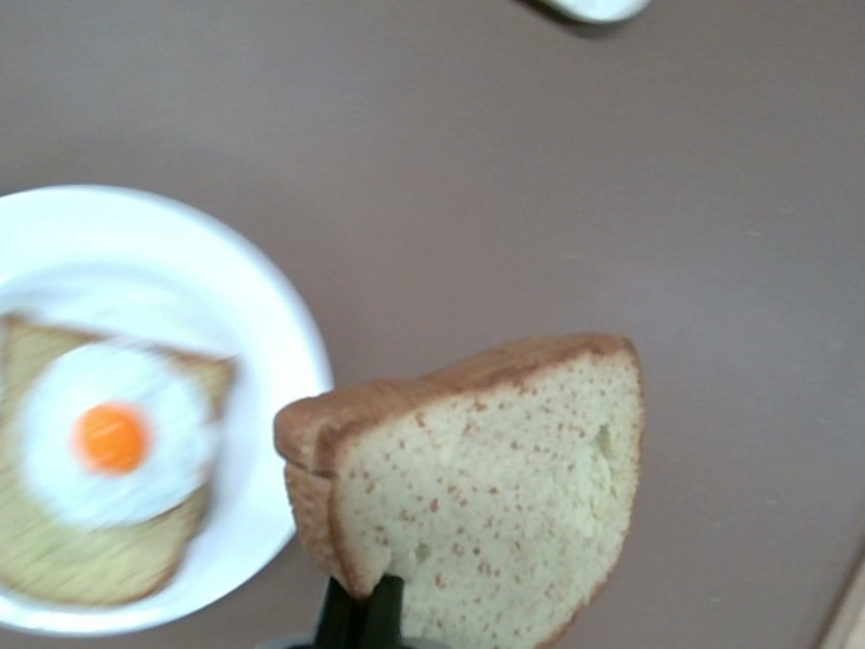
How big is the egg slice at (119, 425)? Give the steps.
Actual size ≈ 9.4 cm
Opposite edges: (119, 344), (119, 524)
Size in pixels = 524 - 344 = 180 px
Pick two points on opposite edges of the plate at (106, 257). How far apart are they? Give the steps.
Actual size ≈ 23.0 cm
Opposite edges: (111, 188), (111, 633)
Size in pixels = 633 - 188 = 445 px
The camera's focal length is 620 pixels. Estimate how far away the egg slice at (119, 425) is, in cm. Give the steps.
Distance = focal length × actual size / size in pixels = 620 × 9.4 / 180 = 32.4 cm
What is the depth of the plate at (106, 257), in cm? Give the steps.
Distance = focal length × actual size / size in pixels = 620 × 23.0 / 445 = 32.0 cm
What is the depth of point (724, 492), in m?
0.438
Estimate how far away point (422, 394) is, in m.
0.153
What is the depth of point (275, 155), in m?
0.334
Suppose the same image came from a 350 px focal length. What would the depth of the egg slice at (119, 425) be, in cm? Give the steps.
Distance = focal length × actual size / size in pixels = 350 × 9.4 / 180 = 18.3 cm
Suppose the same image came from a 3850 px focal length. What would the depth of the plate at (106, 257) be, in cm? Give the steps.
Distance = focal length × actual size / size in pixels = 3850 × 23.0 / 445 = 199.0 cm
